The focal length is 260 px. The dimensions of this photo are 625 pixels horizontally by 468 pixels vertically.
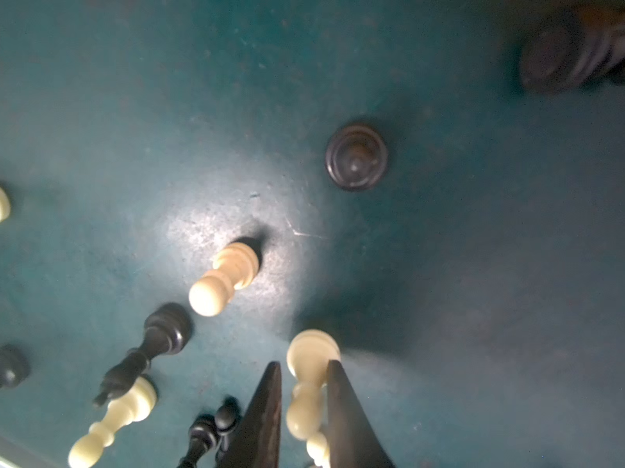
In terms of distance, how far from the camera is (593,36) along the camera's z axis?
66 mm

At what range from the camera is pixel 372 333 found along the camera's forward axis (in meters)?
0.107

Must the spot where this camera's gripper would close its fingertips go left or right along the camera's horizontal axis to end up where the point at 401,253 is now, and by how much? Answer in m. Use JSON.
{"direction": "right", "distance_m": 0.038}

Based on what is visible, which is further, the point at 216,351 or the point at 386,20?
the point at 216,351

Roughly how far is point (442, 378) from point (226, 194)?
0.356 feet

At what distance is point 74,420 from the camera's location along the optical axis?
0.474 feet

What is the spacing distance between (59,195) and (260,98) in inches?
3.84

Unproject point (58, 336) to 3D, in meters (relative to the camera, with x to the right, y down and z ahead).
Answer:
(-0.132, 0.050, 0.128)

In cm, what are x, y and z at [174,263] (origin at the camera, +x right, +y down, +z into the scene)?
(-5.9, 1.2, 10.8)

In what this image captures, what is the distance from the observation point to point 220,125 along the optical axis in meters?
0.091

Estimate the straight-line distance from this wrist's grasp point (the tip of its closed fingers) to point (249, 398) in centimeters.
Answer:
4.3

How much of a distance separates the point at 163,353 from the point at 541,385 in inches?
5.81

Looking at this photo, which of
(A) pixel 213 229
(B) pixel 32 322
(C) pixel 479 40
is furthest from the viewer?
(B) pixel 32 322

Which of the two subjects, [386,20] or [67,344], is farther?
[67,344]

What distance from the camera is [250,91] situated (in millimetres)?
87

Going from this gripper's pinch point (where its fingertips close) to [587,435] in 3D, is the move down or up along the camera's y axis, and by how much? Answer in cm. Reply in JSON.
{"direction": "down", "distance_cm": 2.2}

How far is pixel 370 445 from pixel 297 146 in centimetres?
8.1

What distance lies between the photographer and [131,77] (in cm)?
9.0

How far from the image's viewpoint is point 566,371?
0.102 m

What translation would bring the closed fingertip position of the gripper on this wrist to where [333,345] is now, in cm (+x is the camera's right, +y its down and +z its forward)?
(1.4, -0.9, 0.7)

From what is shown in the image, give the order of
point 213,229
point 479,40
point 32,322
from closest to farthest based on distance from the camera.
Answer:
point 479,40 → point 213,229 → point 32,322

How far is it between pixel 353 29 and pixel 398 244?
0.066 m

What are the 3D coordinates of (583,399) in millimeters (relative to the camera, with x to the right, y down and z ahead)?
(99, 57, 105)

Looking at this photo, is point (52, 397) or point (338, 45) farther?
point (52, 397)

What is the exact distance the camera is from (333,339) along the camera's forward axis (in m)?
0.109

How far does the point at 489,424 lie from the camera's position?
11.2 centimetres

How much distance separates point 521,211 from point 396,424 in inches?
3.67
